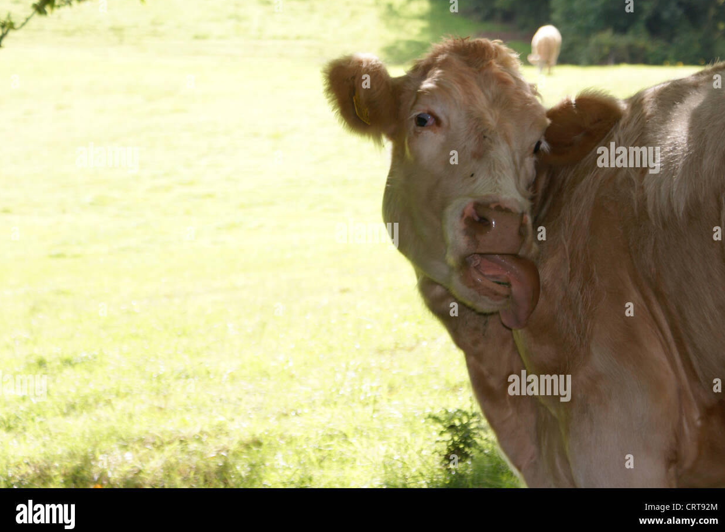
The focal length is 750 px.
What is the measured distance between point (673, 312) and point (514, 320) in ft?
2.05

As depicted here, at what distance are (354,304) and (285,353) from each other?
2.29 m

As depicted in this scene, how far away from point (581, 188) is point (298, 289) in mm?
8732

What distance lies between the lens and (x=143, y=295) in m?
11.7

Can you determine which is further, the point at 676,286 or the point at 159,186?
the point at 159,186

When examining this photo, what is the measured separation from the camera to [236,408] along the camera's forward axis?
630 cm

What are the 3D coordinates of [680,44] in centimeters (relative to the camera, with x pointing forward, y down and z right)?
(3933, -1173, 1681)

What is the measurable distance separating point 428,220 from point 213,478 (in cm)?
258

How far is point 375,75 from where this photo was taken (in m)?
3.74

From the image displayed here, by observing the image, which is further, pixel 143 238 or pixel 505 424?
pixel 143 238

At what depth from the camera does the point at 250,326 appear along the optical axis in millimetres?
9247

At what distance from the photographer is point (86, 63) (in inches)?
1417

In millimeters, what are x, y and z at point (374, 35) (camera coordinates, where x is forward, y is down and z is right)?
(42857, -13252, 706)

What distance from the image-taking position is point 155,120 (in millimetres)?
29453

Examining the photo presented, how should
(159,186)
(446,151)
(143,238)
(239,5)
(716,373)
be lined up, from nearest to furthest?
(716,373) < (446,151) < (143,238) < (159,186) < (239,5)

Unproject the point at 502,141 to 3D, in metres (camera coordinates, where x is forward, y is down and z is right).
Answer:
(3.33, -0.56, 0.63)

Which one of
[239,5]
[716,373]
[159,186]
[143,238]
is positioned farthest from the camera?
[239,5]

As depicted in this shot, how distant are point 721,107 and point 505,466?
289 cm

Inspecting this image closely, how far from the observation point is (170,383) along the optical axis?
7.04m

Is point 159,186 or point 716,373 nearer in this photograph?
point 716,373

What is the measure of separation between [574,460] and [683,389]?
506 mm

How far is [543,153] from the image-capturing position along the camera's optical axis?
354 centimetres

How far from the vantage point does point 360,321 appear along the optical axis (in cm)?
882
